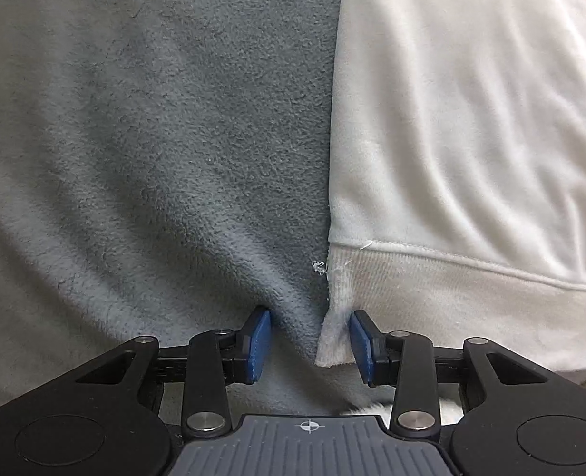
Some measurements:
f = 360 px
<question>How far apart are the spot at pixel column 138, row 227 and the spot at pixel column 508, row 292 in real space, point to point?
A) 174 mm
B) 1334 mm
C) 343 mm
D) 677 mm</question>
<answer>A</answer>
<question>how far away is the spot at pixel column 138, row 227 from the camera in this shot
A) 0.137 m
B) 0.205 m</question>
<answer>A</answer>
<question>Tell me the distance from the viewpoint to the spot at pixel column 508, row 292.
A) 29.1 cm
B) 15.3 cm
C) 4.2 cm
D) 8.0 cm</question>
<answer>B</answer>
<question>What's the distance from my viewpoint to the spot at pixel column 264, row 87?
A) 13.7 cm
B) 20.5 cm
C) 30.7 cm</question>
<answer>A</answer>
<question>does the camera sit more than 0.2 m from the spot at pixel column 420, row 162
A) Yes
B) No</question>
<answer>B</answer>
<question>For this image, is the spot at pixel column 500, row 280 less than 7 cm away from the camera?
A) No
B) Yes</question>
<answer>A</answer>
